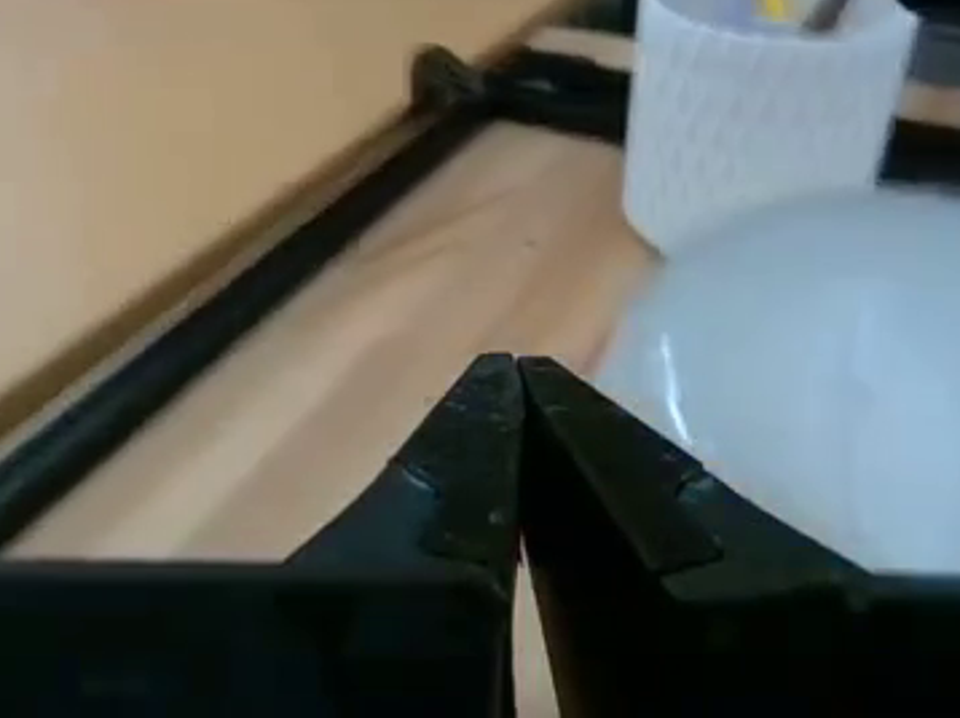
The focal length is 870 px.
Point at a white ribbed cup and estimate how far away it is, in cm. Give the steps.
Position in the image: (762, 103)
Endpoints: (630, 101), (889, 124)
Apparent size = √((889 - 630)² + (124 - 101)²) = 260 px
True size ≈ 11.2 cm
Distance = focal length × true size / apparent size = 870 × 11.2 / 260 = 37.5 cm
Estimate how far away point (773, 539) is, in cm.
6.1
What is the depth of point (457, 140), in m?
0.543
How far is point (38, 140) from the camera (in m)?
0.590
